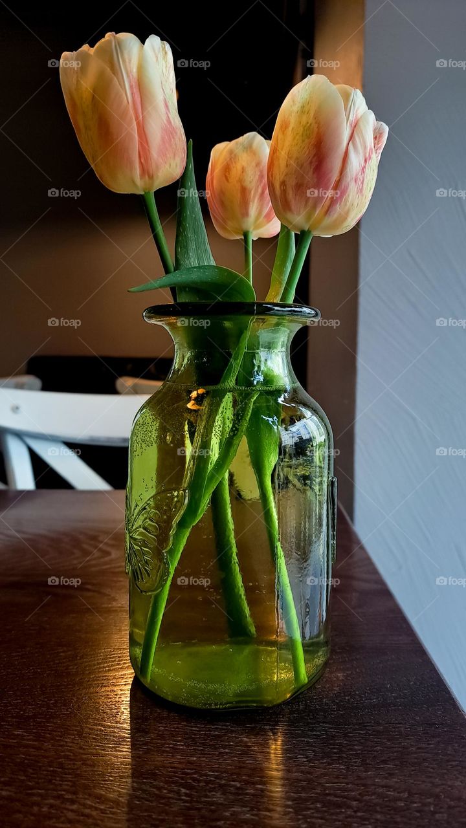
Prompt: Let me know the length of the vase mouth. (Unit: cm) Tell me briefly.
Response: In real life, the vase mouth is about 8.3 cm long.

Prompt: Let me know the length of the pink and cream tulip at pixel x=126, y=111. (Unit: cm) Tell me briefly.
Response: In real life, the pink and cream tulip at pixel x=126, y=111 is about 7.5 cm long.

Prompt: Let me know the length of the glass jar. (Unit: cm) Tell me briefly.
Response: In real life, the glass jar is about 20.5 cm long.

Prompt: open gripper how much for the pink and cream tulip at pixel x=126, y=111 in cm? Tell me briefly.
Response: The width of the pink and cream tulip at pixel x=126, y=111 is 5.0 cm.

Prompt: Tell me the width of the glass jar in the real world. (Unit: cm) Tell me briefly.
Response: The span of the glass jar from edge to edge is 10.7 cm.

